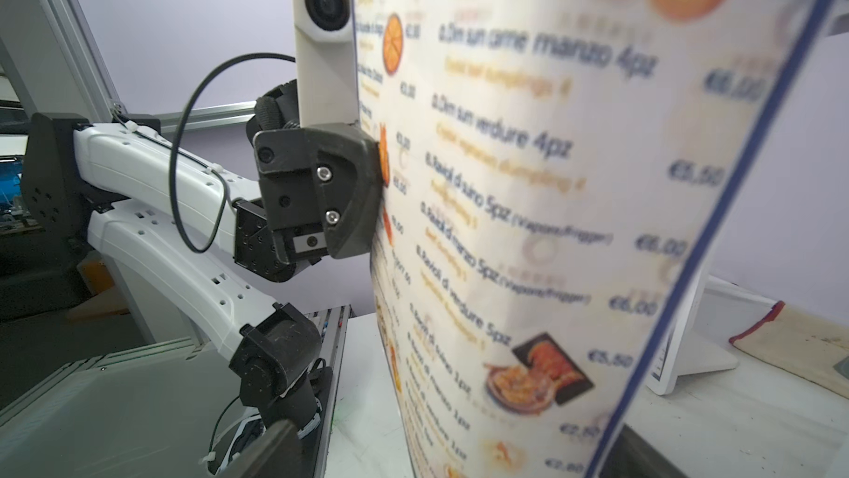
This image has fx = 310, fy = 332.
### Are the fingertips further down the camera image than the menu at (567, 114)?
yes

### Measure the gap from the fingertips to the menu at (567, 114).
3.4 inches

